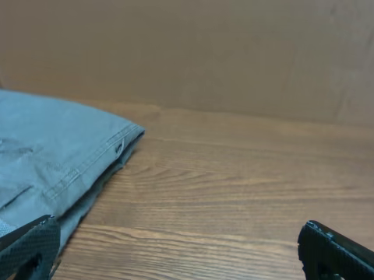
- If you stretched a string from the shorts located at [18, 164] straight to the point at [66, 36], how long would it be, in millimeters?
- 376 mm
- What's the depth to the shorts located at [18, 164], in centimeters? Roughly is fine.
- 27 cm
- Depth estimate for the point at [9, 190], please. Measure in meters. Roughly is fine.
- 0.23 m
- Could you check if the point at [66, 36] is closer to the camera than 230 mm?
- No
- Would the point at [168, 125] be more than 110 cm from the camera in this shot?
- No
